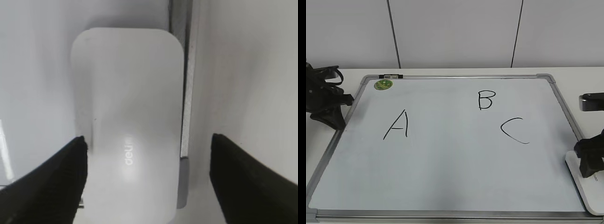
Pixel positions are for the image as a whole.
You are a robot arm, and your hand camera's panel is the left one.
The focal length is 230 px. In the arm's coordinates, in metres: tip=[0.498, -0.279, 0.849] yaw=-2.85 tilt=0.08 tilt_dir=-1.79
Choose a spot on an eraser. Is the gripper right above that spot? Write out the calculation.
Eraser: at (131, 112)
Going straight down, the gripper lands at: (146, 133)
Offset right in the image ≈ -0.010 m
Offset up in the image ≈ 0.013 m
Image right, in the arm's axes = (cos(yaw), sin(yaw)) = (cos(-2.85), sin(-2.85)) = (-0.958, -0.287)
Image up, in the arm's axes = (-sin(yaw), cos(yaw)) = (0.287, -0.958)
Move = offset right · image right + offset up · image up = -0.010 · (-0.958, -0.287) + 0.013 · (0.287, -0.958) = (0.013, -0.010) m
Goal = tip + move = (0.498, -0.279) + (0.013, -0.010) = (0.511, -0.289) m
Length of the move = √(0.013² + (-0.010)²) = 0.016 m
Lined up (within 0.02 m)? 0.016 < 0.02, so yes
